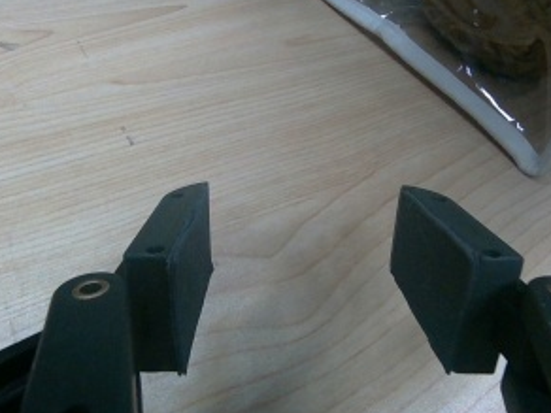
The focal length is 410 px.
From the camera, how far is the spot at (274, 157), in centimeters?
16.8
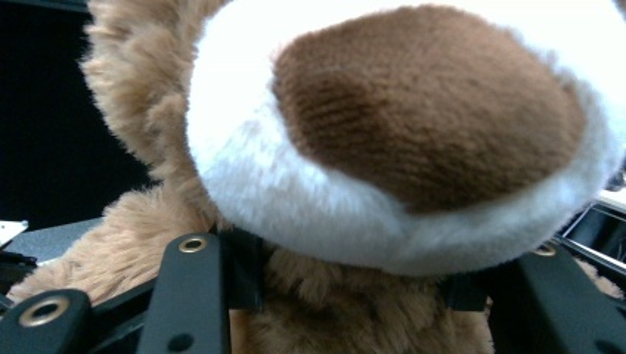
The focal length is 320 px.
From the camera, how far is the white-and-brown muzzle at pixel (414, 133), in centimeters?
4.5
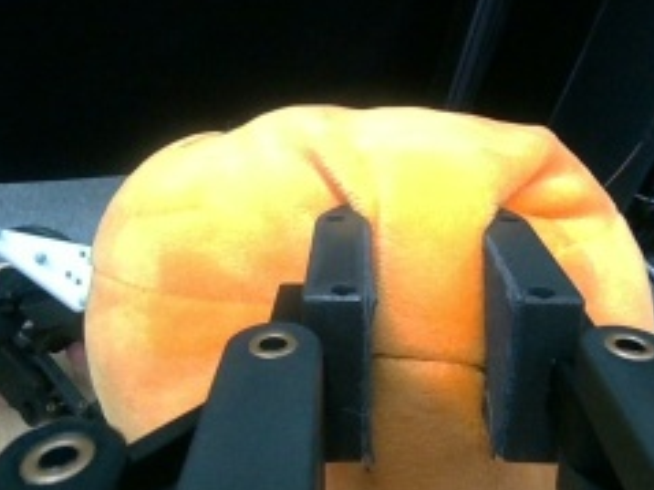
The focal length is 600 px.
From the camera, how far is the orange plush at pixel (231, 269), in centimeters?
11.2
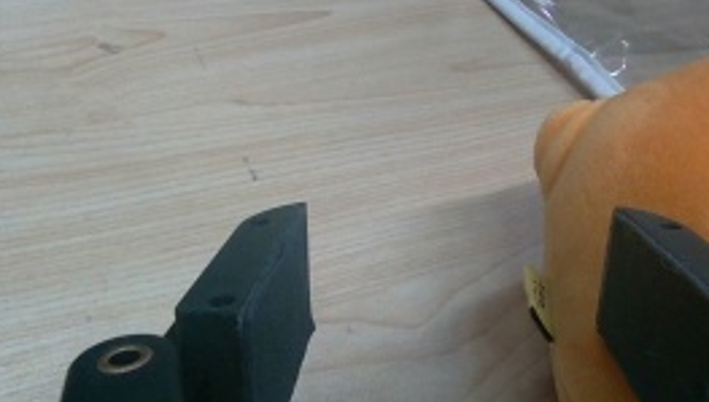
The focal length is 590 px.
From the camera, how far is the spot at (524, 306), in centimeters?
17.0
